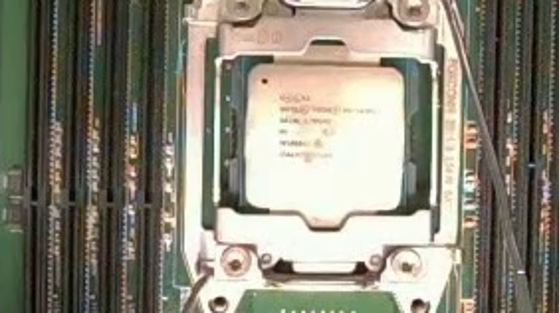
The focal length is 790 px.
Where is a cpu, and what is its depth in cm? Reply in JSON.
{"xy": [324, 135], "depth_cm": 21.1}
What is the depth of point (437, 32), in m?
0.215
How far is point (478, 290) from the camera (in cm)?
22.1
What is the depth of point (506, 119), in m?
0.219
